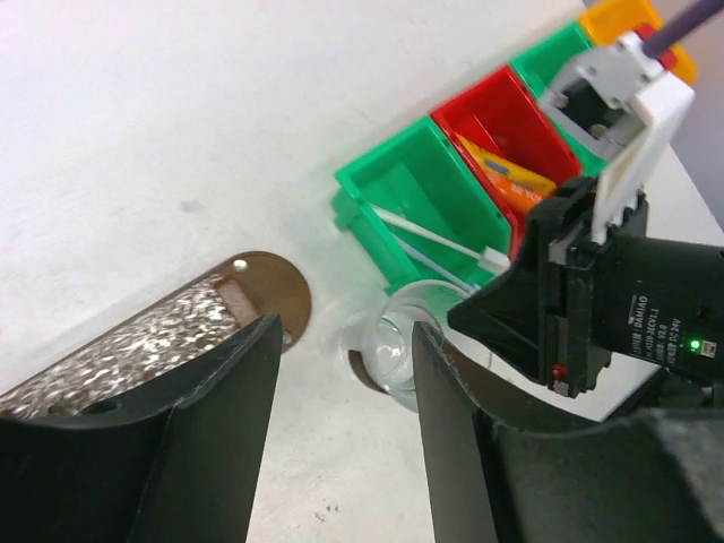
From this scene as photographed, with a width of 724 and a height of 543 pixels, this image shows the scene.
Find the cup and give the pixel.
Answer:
(402, 351)

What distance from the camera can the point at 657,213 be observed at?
1.983ft

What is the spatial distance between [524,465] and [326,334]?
0.408 m

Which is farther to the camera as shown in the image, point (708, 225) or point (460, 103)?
point (708, 225)

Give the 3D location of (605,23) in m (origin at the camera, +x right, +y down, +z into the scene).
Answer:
(0.301, -0.310, 0.538)

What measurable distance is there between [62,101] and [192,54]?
0.133m

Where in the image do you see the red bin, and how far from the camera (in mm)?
(532, 130), 491 mm

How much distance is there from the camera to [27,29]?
418 mm

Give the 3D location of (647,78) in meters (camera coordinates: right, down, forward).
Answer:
(0.096, -0.066, 0.146)

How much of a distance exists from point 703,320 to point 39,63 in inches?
21.48

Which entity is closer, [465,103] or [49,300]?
[49,300]

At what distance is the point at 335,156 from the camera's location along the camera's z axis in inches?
19.09

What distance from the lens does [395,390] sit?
0.284 metres

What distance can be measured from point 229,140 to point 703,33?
0.607 meters

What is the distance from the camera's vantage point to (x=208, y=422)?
85mm

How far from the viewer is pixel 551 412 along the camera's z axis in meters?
0.075

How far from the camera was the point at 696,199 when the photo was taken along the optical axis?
2.068ft

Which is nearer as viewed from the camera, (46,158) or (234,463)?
(234,463)

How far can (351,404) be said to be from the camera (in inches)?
17.54
